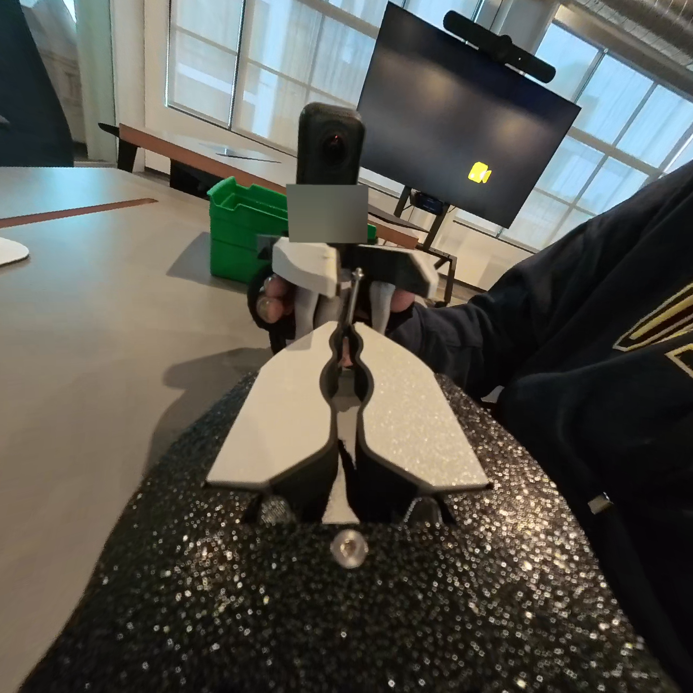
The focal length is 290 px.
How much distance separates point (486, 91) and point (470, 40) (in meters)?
0.344

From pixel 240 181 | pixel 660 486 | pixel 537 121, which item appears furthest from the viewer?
pixel 537 121

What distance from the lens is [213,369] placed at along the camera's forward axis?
0.253 metres

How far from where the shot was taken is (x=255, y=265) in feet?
1.299

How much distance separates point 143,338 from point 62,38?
440.5 cm

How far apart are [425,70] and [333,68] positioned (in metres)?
1.617

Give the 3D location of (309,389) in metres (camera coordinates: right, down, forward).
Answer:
(-0.011, 0.013, 0.089)

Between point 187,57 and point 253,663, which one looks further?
point 187,57

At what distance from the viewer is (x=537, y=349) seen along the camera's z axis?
0.320 metres

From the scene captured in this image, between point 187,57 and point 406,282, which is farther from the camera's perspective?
point 187,57

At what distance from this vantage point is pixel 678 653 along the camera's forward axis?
0.154 metres

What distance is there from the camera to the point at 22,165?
0.862 meters

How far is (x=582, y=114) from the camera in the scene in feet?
11.178

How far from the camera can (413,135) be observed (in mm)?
2399

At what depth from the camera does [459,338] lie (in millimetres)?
335

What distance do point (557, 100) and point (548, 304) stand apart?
3.123m

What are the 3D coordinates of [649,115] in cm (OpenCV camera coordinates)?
(355.1, -270.5, 340.7)

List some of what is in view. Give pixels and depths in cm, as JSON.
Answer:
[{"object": "thin metal screw", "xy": [352, 300], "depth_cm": 12.4}, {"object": "grey table", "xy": [94, 318], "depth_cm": 25.4}, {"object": "dark monitor", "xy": [465, 123], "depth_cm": 237.2}]
